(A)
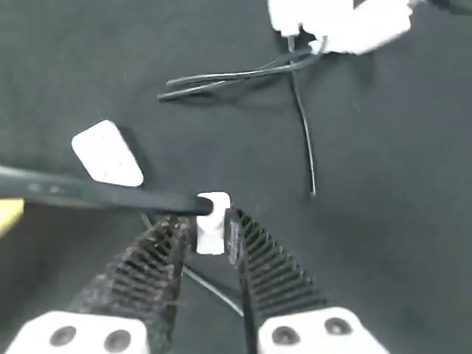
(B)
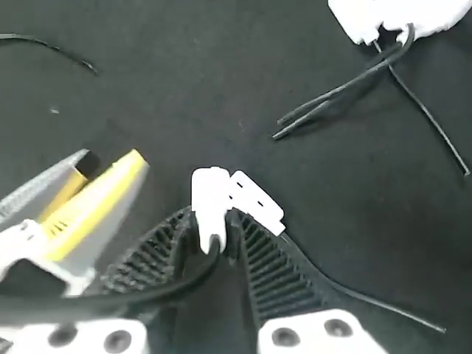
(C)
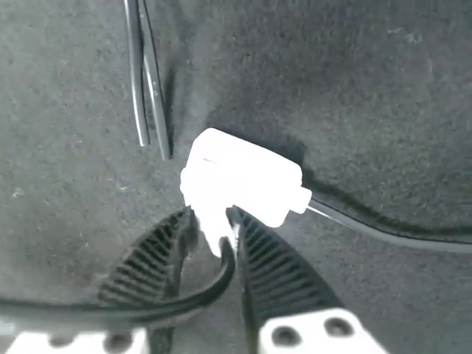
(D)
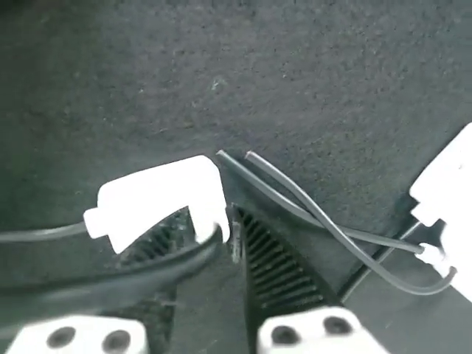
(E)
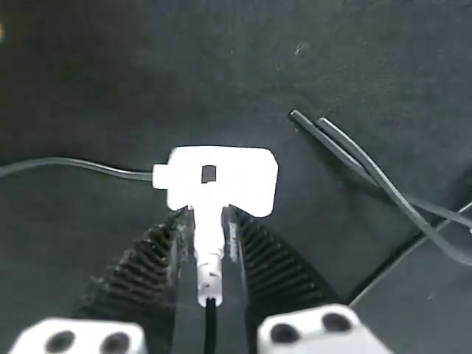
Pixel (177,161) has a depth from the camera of 16 cm.
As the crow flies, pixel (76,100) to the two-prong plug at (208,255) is 9 cm.
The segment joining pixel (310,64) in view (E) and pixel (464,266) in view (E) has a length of 17 cm.
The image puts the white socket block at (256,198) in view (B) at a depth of 26 cm.
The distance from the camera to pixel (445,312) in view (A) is 29 cm.
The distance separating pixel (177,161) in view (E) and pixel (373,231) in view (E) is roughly 12 cm.
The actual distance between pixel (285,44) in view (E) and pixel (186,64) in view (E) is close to 5 cm.
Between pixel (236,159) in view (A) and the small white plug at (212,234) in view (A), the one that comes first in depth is the small white plug at (212,234) in view (A).
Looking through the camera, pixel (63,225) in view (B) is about 16 cm away.
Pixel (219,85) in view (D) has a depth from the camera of 13 cm.
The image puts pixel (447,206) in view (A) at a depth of 29 cm.
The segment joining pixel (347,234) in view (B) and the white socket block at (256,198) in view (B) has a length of 7 cm.
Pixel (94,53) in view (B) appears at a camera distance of 34 cm.
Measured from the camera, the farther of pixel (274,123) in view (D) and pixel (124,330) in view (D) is pixel (274,123) in view (D).
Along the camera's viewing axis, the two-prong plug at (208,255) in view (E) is 12 cm out.
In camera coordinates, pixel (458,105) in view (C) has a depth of 13 cm.
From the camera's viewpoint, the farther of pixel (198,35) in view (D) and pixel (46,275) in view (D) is pixel (46,275) in view (D).
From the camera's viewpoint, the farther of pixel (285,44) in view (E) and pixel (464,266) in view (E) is pixel (464,266) in view (E).
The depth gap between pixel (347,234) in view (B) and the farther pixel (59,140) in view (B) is 7 cm.
